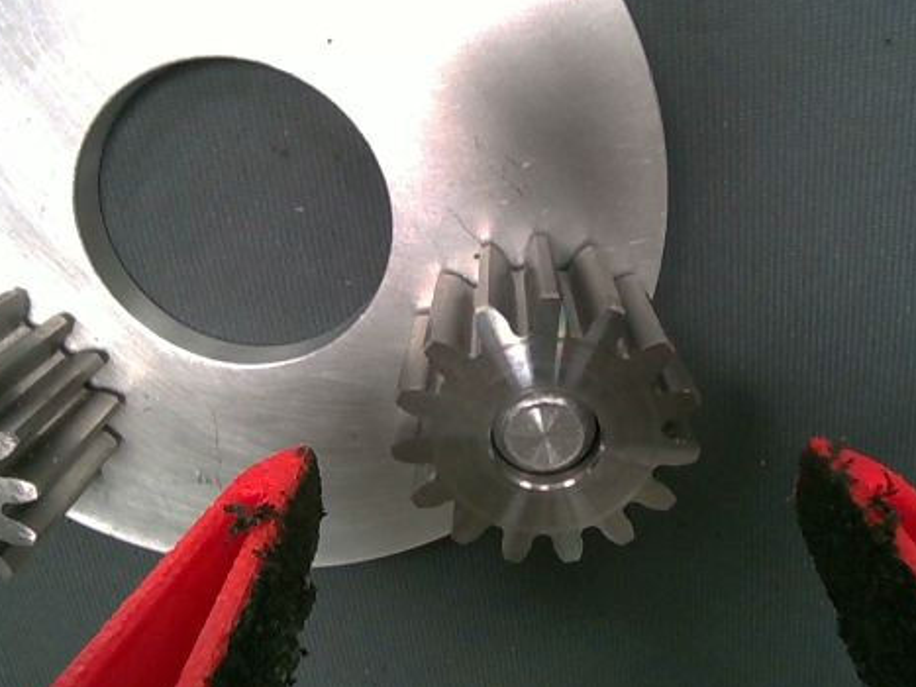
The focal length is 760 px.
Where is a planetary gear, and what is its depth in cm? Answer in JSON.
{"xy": [548, 397], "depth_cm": 9.8}
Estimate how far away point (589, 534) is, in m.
0.149
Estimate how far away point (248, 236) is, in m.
0.125
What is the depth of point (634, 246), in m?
0.120
